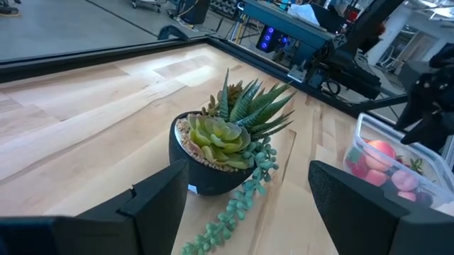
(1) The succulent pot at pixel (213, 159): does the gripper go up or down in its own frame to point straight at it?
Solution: It's down in the gripper's frame.
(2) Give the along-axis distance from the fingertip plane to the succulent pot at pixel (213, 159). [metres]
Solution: 0.084 metres in the pointing direction.
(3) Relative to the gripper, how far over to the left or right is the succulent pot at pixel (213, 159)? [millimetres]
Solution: My estimate is 24 millimetres left.
